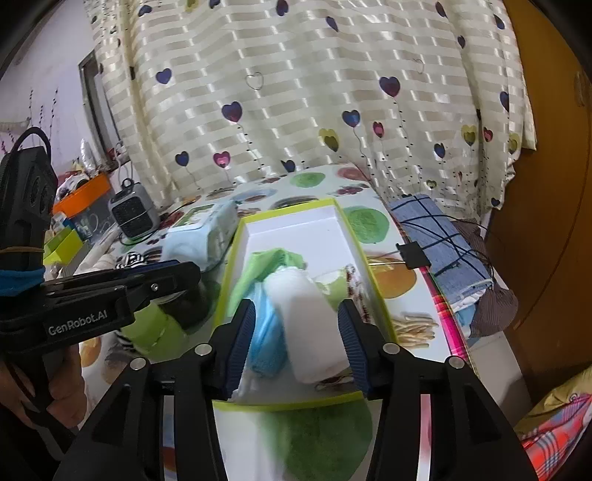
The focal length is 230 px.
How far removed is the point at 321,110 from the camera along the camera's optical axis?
0.525 metres

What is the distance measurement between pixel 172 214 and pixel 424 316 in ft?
2.019

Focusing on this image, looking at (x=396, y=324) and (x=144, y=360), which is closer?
(x=144, y=360)

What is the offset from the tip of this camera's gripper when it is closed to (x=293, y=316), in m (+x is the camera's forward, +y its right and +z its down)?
(0.036, -0.001, 0.014)

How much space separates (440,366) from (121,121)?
81.4 centimetres

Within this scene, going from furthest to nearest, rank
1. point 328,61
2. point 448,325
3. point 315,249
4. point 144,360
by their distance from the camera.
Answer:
point 328,61
point 315,249
point 448,325
point 144,360

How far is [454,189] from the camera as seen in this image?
0.604 m

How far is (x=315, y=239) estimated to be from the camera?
32.3 centimetres

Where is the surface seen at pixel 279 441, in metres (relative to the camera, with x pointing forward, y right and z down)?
(0.127, -0.011, 0.148)

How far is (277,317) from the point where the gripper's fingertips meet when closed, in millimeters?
61

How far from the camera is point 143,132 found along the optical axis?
1.661 feet

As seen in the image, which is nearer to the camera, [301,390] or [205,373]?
[205,373]

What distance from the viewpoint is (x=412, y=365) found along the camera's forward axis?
6.5cm

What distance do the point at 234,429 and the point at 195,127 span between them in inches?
26.64

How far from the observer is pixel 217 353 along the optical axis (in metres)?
0.077

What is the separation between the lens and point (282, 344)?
0.582ft

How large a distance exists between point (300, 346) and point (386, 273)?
0.484 ft

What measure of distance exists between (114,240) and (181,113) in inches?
16.95

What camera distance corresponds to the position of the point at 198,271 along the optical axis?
0.153 metres

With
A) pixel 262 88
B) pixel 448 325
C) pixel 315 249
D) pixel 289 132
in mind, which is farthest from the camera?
pixel 289 132

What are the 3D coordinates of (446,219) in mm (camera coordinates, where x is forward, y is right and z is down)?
(544, 432, -82)

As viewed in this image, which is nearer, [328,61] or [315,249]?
[315,249]

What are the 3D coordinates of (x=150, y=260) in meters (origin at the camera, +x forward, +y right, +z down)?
(0.384, -0.282, 0.024)

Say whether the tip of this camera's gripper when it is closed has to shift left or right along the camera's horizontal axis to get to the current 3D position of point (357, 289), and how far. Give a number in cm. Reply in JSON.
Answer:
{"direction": "right", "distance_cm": 5.3}

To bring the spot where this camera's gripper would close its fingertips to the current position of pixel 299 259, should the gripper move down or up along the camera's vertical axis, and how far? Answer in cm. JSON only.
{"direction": "up", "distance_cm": 2.5}

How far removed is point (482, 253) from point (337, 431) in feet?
1.967

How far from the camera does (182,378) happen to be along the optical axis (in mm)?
60
